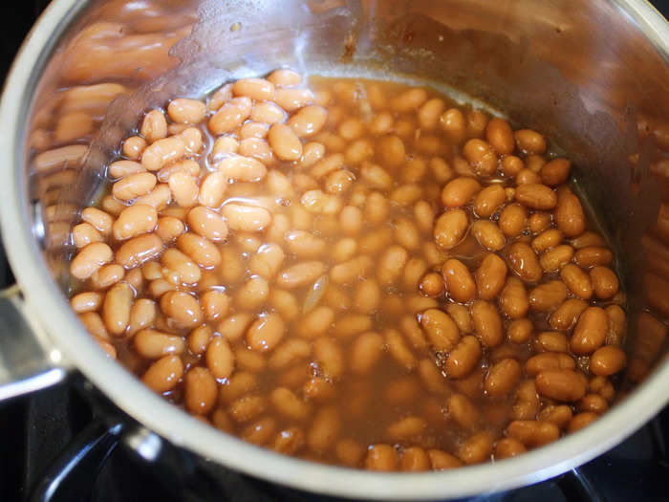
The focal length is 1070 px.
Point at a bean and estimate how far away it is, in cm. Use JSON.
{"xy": [118, 308], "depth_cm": 29.5}
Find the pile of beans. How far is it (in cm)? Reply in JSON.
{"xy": [354, 272], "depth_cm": 31.3}
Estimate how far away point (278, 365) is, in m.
0.293
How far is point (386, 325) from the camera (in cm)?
30.4
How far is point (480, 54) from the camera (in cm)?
35.3
